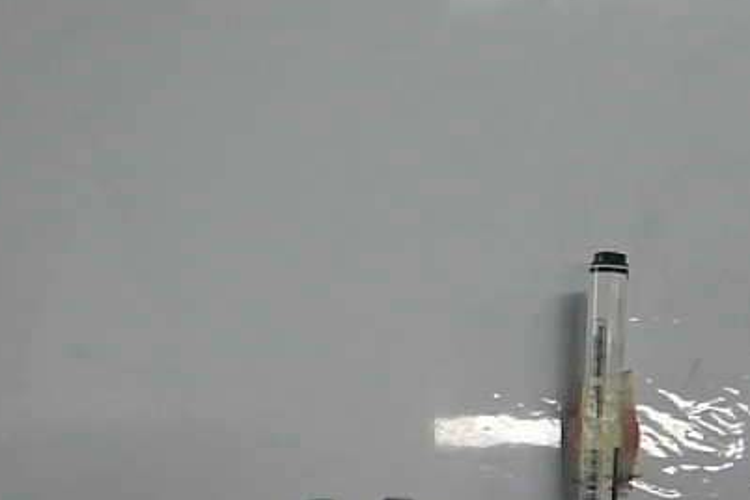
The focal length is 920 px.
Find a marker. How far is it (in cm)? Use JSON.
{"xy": [607, 398], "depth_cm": 36.7}
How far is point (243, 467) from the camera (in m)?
0.390
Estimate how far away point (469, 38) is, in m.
0.418
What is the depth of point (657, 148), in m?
0.410
